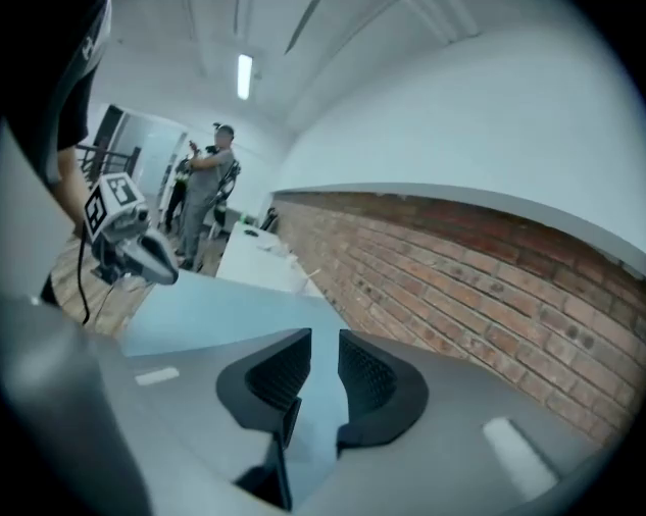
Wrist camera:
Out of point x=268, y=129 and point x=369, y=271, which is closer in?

Point x=369, y=271

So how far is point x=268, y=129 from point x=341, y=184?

136.6 inches

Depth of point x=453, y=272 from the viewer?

15.9 inches

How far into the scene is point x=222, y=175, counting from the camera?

56.0 inches

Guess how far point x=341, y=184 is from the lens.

34.7 inches

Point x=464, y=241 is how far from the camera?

15.4 inches

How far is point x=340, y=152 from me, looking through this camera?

39.5 inches

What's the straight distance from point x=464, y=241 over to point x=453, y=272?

4.4 inches

